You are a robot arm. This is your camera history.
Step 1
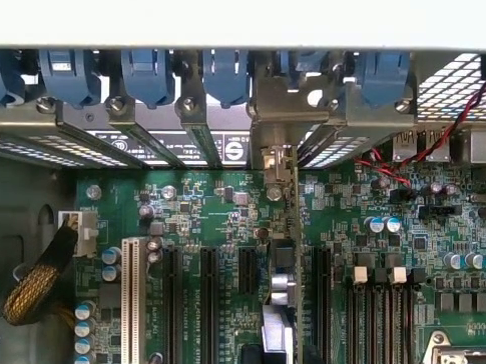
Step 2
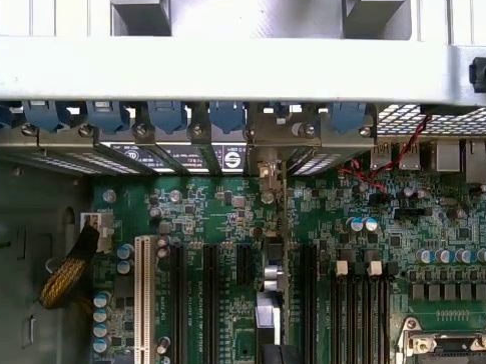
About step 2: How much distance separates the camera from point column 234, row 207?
~25.2 centimetres
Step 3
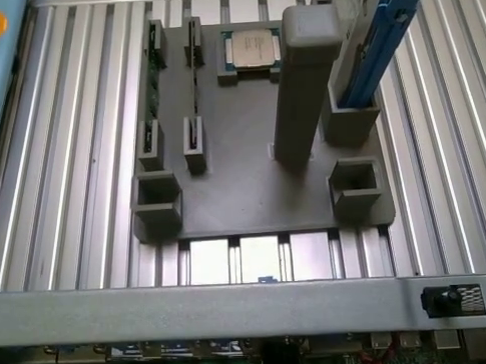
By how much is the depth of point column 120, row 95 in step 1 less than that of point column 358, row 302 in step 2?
13.5 centimetres
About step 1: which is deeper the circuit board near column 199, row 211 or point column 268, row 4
The circuit board near column 199, row 211
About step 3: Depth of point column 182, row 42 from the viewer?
~39.6 centimetres
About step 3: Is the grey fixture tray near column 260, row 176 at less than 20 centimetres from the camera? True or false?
False
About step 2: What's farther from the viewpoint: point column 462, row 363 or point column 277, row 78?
Point column 462, row 363
